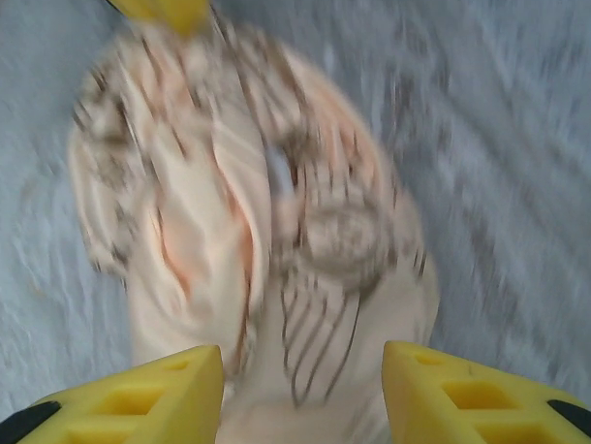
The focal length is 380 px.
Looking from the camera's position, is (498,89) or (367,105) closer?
(367,105)

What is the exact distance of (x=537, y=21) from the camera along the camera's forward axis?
449 mm

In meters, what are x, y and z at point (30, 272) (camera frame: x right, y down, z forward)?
(-0.152, 0.029, 0.216)

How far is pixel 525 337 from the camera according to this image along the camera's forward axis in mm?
309

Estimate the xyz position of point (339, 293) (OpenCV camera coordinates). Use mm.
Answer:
(22, 35, 188)

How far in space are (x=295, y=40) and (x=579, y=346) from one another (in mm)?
376

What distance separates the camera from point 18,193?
0.23 metres

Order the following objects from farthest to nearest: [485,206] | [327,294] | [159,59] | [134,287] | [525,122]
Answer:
1. [525,122]
2. [485,206]
3. [159,59]
4. [327,294]
5. [134,287]

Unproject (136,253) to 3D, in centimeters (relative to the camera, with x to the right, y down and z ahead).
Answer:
(-7.0, 1.4, 16.6)

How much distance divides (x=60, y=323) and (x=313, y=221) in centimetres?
15.3

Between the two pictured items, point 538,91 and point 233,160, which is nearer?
point 233,160

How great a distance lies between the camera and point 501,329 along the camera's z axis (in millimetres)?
304

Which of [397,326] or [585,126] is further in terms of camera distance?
[585,126]

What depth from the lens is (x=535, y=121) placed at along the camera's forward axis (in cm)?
43.1

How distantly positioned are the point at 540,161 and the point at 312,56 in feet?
0.89

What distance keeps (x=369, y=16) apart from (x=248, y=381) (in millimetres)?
392

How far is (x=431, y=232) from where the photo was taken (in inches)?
12.58

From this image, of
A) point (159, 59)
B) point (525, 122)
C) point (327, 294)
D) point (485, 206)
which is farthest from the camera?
point (525, 122)

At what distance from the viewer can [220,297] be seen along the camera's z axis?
0.502 ft

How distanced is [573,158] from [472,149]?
0.496 feet

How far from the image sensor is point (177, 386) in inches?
2.77

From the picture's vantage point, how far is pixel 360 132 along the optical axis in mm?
238

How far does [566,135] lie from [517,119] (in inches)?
2.94
